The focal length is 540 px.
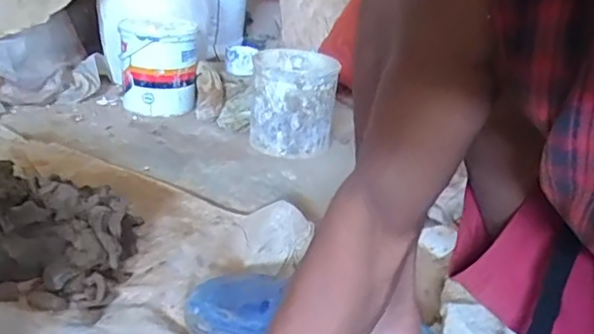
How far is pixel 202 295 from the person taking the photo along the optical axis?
578 millimetres

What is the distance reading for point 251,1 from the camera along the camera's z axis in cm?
171.3

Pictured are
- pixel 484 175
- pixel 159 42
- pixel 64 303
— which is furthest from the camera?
pixel 159 42

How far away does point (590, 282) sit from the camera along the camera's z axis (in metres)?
0.43

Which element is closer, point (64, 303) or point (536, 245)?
point (536, 245)

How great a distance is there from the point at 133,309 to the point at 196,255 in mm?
122

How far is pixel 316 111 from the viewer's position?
3.398ft

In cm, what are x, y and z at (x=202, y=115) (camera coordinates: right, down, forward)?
(-21.2, -11.7, 120.7)

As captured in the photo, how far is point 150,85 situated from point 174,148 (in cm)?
18.7

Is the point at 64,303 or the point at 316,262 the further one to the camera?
the point at 64,303

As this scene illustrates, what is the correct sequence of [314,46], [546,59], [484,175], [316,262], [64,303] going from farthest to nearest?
[314,46], [64,303], [484,175], [316,262], [546,59]

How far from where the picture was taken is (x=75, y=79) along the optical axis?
4.139 ft

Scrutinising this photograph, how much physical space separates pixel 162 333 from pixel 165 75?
0.72 meters

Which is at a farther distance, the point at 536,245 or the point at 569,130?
the point at 536,245

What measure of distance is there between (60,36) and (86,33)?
0.284 ft

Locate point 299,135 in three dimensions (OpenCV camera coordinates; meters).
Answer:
(0.006, -0.061, 1.043)

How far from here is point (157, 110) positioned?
1195mm

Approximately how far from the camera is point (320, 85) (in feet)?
3.32

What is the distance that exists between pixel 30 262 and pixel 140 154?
0.41 metres

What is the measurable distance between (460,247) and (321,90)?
21.57 inches

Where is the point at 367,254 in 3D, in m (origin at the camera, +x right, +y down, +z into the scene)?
(0.056, 0.069, 0.421)

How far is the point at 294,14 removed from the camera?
5.472 ft

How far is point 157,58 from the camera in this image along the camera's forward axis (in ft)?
3.76
